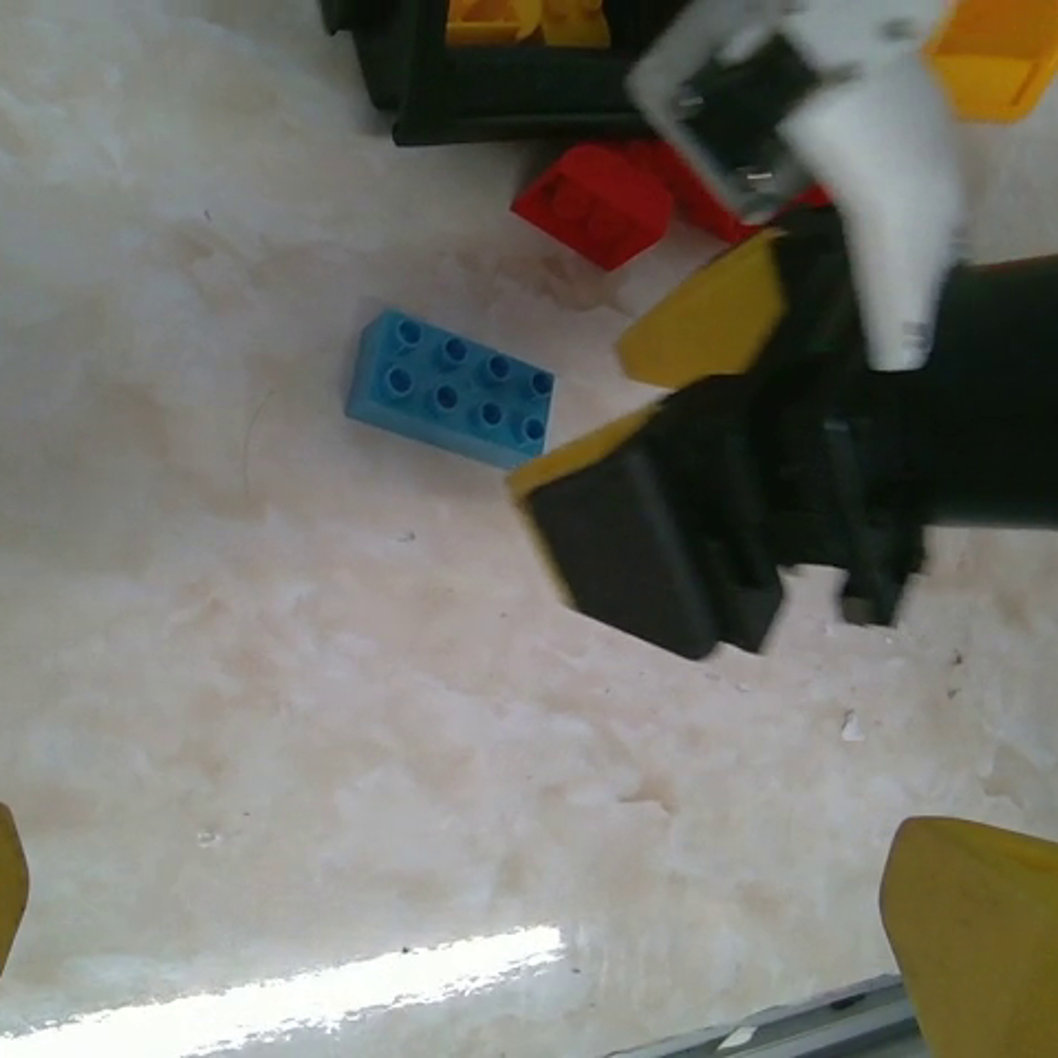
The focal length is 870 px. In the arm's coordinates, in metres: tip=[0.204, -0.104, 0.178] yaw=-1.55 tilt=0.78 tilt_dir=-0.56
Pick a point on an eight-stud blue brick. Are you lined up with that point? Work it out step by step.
Eight-stud blue brick: at (435, 386)
Spot straight below the gripper: (165, 751)
Offset right in the picture ≈ 0.069 m
Offset up in the picture ≈ 0.109 m
Picture right, in the arm's axes = (cos(yaw), sin(yaw)) = (cos(-1.55), sin(-1.55)) = (0.021, -1.000)
Picture up, in the arm's axes = (-sin(yaw), cos(yaw)) = (1.000, 0.021)
Move = offset right × picture right + offset up × picture up = 0.069 × (0.021, -1.000) + 0.109 × (1.000, 0.021) = (0.110, -0.067) m
Target = tip + move = (0.204, -0.104) + (0.110, -0.067) = (0.314, -0.171) m
Distance to move = √(0.110² + (-0.067)²) = 0.129 m
Lined up (within 0.02 m)? 0.129 ≥ 0.02, so no
